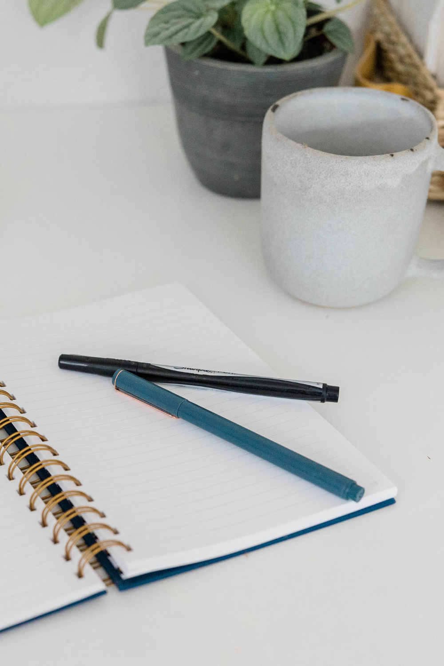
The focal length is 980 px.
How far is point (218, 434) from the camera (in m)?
0.438
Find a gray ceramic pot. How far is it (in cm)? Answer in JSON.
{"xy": [235, 112], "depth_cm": 59.0}
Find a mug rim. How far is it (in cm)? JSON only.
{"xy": [356, 91], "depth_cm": 54.0}
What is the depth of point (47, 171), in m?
0.686
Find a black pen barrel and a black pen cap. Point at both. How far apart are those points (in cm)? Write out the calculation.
Black pen barrel: at (204, 379), depth ≈ 46.8 cm
Black pen cap: at (94, 364), depth ≈ 47.3 cm
Gap across the image ≈ 5.4 cm
Depth gap = 47.3 - 46.8 = 0.5 cm
Distance = √(gap across the image² + depth gap²) = √(5.4² + 0.5²) = 5.4 cm
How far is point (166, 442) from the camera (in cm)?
44.0
